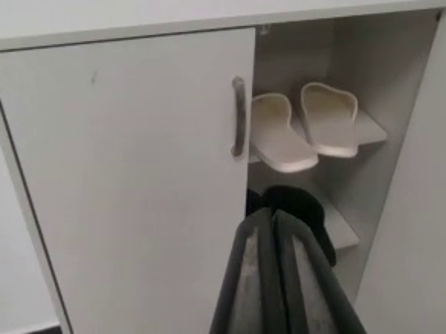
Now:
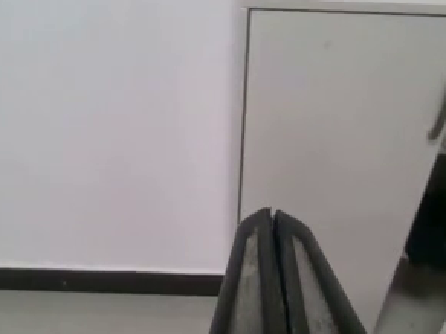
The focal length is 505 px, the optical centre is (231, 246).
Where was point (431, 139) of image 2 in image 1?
[236, 156]
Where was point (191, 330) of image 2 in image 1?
out of view
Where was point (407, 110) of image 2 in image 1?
[202, 132]
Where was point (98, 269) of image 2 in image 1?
out of view
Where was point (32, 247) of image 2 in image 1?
out of view
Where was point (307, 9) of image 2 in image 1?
[53, 44]
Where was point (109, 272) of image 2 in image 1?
out of view
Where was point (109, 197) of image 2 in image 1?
out of view
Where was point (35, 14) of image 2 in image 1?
out of view
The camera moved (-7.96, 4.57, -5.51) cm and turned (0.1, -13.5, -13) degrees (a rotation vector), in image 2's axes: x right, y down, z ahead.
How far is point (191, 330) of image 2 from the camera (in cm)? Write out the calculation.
Same point in image 1: out of view, so can't triangulate
Depth ≈ 109.7 cm
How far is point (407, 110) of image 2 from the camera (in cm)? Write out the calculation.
Same point in image 1: (202, 132)
Lens distortion: small
Corrected for the turn = (202, 132) rotated by (-0.1, 13.5, 13) degrees = (348, 141)
Shift in x = 348 - 407 = -59 px
Pixels from centre = 348 - 231 = 117 px
Depth = (focal length * move right - pixels from centre * move ahead) / shift = (505 * (-7.96) - 117 * (-5.51)) / (-59) = (-4019.8 - (-644.67)) / (-59) = -3375.13 / (-59) = 57.2 cm
